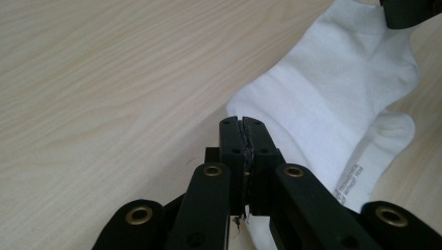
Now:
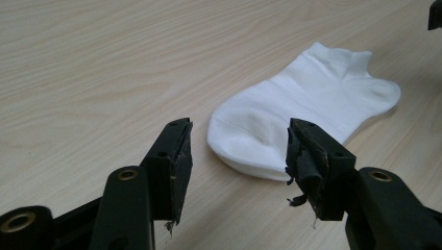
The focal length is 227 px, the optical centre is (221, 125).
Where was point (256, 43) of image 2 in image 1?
[229, 56]
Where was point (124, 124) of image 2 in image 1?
[90, 170]
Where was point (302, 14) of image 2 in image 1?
[280, 13]
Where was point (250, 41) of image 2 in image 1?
[223, 53]
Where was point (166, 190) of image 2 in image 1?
on the gripper
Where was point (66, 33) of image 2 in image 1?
[21, 63]
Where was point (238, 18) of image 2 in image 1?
[209, 25]
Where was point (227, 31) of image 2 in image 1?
[198, 44]
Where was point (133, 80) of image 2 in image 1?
[98, 116]
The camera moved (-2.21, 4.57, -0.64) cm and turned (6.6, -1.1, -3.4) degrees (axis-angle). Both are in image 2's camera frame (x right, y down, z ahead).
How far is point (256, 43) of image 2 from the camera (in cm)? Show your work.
In image 1: (229, 56)
Lens distortion: small
Without the rotation = (229, 56) rotated by (-6.6, 1.1, 3.4) degrees = (236, 84)
Shift in y = 84 - 43 = 41 px
Pixels from centre = 84 - 125 = -41 px
Depth = (focal length · move down - pixels from centre · move ahead) / shift = (227 · 4.57 - (-41) · (-0.64)) / 41 = (1037.39 - 26.24) / 41 = 1011.15 / 41 = 24.7 cm
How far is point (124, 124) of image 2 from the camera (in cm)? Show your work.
In image 1: (90, 170)
Lens distortion: small
Without the rotation = (90, 170) rotated by (-6.6, 1.1, 3.4) degrees = (89, 189)
Shift in y = 189 - 124 = 65 px
Pixels from centre = 189 - 125 = 64 px
Depth = (focal length · move down - pixels from centre · move ahead) / shift = (227 · 4.57 - 64 · (-0.64)) / 65 = (1037.39 - (-40.96)) / 65 = 1078.35 / 65 = 16.6 cm
